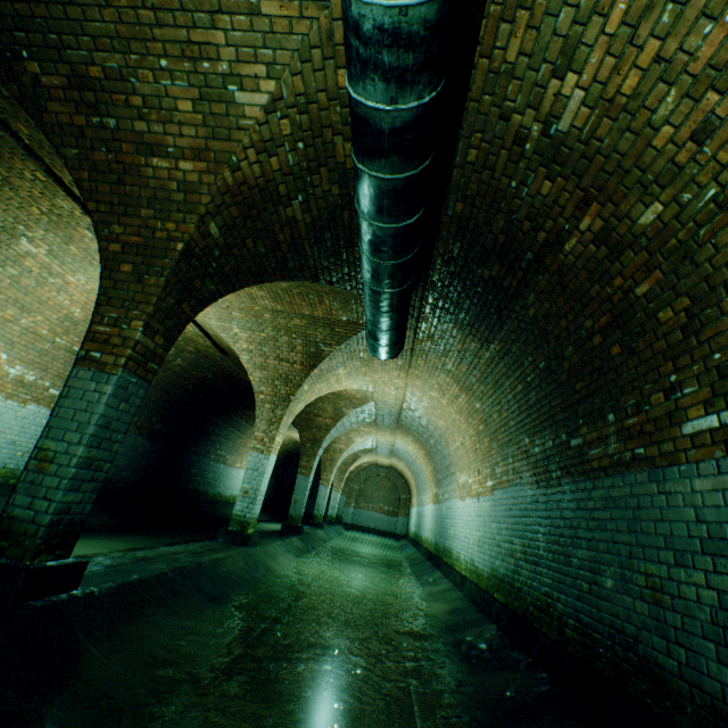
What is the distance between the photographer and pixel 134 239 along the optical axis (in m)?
3.62

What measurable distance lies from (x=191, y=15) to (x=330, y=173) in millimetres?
1572

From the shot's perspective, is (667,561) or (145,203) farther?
(145,203)

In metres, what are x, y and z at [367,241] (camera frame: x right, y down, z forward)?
(0.04, -1.17, 3.48)

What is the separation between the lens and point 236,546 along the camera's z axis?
7.03 meters

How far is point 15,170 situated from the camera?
4707mm

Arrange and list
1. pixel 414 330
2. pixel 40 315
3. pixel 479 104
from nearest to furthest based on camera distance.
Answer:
pixel 479 104, pixel 414 330, pixel 40 315

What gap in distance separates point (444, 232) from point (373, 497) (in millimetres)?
24821

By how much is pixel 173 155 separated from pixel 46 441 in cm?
280

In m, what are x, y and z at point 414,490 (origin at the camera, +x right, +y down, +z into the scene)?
(3.09, 7.74, 22.20)

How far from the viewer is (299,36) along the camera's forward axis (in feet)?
9.01

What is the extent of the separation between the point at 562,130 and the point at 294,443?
2268cm

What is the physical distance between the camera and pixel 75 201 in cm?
511

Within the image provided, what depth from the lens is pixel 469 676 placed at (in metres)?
3.84

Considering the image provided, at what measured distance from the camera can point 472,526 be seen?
25.7 ft

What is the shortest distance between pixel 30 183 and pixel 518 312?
6.69 m

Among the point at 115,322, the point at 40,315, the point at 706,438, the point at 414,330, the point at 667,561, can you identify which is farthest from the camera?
the point at 40,315

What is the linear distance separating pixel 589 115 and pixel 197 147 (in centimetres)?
323

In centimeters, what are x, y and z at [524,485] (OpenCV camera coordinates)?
(232, 174, 524)

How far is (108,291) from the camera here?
3604mm

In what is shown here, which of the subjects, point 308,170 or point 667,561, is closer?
point 667,561

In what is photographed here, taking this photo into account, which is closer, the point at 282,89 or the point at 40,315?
the point at 282,89

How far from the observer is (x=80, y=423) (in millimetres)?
3186
